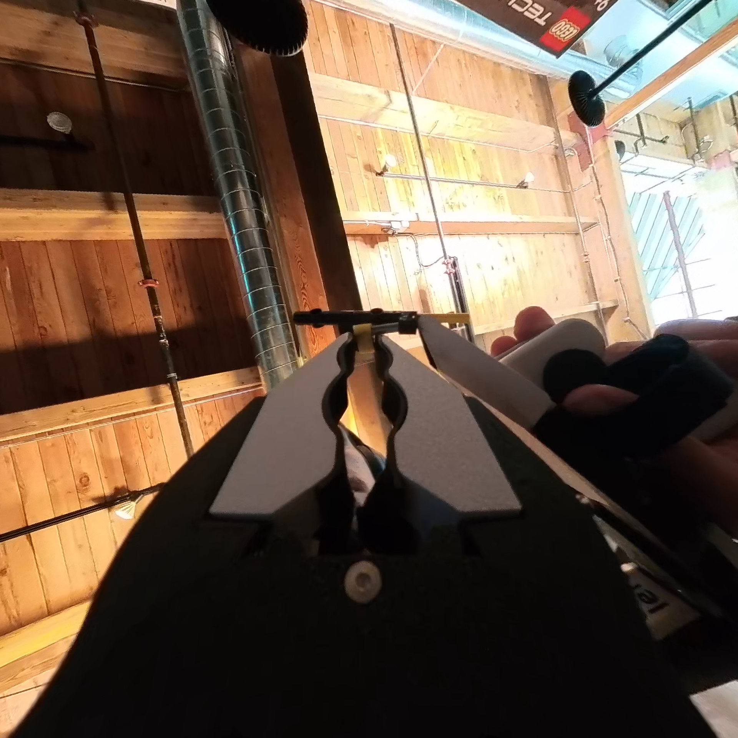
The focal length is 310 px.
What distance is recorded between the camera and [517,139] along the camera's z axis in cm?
415.6

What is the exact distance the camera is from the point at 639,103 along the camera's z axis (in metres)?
3.853

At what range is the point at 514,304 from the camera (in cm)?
398.7

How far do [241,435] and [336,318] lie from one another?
8.4 centimetres

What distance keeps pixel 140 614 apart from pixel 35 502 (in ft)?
9.631

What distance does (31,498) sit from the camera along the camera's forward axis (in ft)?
6.418

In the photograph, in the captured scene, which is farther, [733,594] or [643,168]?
[643,168]

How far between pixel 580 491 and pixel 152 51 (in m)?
3.554

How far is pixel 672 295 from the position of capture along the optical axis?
15.978 ft

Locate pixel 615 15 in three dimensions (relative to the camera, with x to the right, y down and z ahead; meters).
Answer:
(3.195, -4.572, 4.005)

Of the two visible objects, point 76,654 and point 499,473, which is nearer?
point 76,654

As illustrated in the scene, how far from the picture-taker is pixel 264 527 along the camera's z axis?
62 mm

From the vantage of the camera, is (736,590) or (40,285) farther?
(40,285)

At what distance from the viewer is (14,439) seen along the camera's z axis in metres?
1.922

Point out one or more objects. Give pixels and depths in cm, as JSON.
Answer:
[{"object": "axle", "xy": [351, 316], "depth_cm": 15.0}]

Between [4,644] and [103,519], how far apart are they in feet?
2.356

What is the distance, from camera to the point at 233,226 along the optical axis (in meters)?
1.883

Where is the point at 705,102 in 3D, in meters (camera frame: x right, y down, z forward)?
(5.047, -3.992, 4.644)
